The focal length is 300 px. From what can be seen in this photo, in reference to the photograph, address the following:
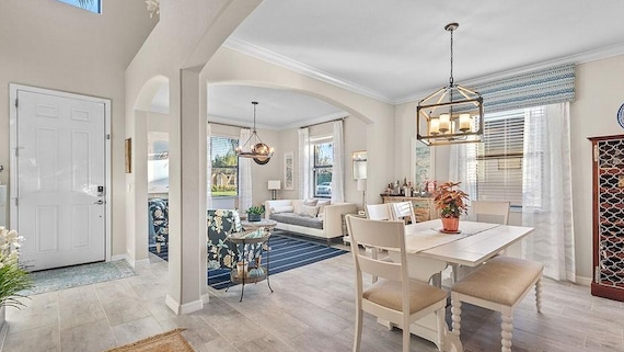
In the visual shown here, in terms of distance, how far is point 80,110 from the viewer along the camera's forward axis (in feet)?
14.3

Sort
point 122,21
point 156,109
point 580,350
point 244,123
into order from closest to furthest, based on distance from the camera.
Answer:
1. point 580,350
2. point 122,21
3. point 156,109
4. point 244,123

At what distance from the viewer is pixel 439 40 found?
3220mm

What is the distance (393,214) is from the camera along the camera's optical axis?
3.20 m

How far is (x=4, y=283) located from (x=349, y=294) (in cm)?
293

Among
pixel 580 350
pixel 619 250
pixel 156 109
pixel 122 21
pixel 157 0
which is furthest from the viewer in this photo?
pixel 156 109

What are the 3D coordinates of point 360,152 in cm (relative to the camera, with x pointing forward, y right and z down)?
(627, 103, -48)

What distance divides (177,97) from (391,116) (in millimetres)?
3772

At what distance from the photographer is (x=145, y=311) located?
2.86 m

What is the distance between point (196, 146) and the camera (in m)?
2.93

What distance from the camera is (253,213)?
14.7ft

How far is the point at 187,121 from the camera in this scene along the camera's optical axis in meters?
2.89

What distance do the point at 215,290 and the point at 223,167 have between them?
446 cm

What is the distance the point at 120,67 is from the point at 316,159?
4.32 m

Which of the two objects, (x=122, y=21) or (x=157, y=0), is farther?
(x=122, y=21)

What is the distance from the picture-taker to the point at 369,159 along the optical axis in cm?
527

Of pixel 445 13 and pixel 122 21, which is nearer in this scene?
pixel 445 13

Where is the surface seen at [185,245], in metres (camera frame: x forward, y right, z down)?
(2.85, -1.17, 0.64)

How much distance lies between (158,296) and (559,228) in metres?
4.73

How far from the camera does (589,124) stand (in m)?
3.45

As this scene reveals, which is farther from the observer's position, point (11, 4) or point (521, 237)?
point (11, 4)

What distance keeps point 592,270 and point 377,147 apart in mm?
3224

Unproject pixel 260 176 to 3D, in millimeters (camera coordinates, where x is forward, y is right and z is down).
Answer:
(8110, -1364, 4)
